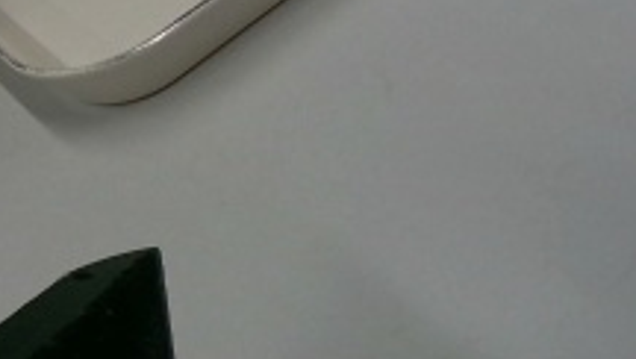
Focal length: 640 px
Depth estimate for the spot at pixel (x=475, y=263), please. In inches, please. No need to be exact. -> 5
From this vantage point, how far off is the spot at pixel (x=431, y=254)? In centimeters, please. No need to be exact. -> 13
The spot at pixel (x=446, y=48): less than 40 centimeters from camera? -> Yes
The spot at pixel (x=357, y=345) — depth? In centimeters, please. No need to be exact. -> 12
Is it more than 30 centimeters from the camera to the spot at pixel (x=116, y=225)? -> No
